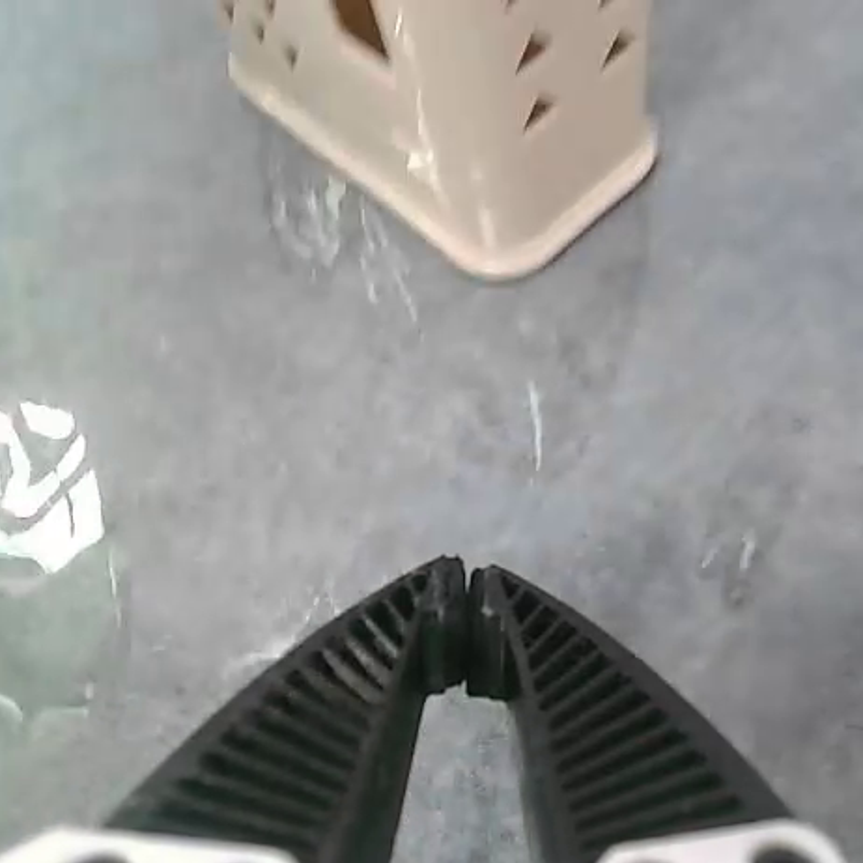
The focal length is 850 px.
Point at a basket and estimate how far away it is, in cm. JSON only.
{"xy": [460, 122], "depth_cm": 20.0}
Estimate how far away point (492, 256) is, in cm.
23.3
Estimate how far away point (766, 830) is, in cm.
7.8
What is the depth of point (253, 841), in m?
0.079
